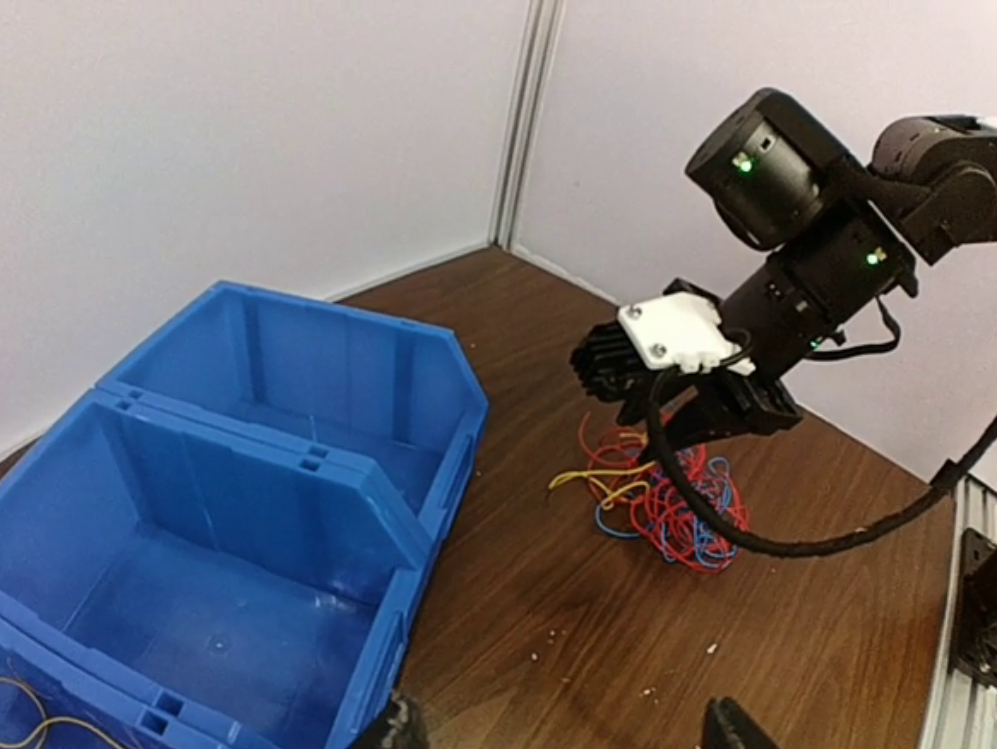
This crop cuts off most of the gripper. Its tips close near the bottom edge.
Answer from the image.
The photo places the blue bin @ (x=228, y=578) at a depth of 330 mm.
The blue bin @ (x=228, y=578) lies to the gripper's left.
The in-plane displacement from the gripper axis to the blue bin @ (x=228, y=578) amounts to 220 mm to the left and 139 mm down.
